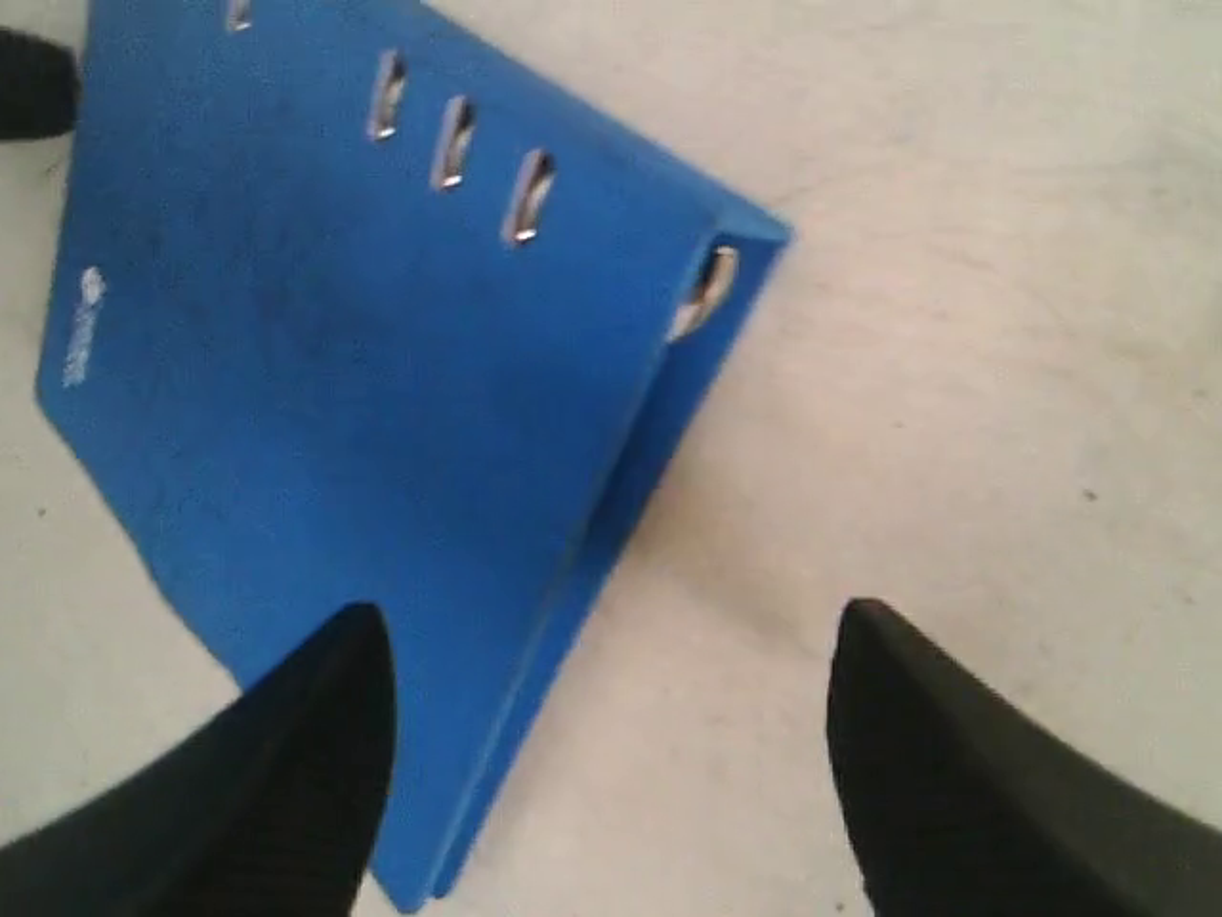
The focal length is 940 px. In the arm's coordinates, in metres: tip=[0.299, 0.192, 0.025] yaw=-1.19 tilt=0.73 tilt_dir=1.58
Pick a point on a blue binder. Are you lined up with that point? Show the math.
Blue binder: pixel (392, 325)
Going straight down, the gripper lands at: (733, 610)
Error right in the picture ≈ -0.059 m
Error up in the picture ≈ 0.042 m
Picture right, in the arm's axes = (cos(yaw), sin(yaw)) = (cos(-1.19), sin(-1.19)) = (0.372, -0.928)
Picture up, in the arm's axes = (-sin(yaw), cos(yaw)) = (0.928, 0.372)
Move = error right * picture right + error up * picture up = -0.059 * (0.372, -0.928) + 0.042 * (0.928, 0.372) = (0.017, 0.070) m
New position = tip + move = (0.299, 0.192) + (0.017, 0.070) = (0.316, 0.262) m
Length of the move = sqrt(0.017^2 + 0.070^2) = 0.072 m
Lined up (within 0.02 m)? 0.072 >= 0.02, so no
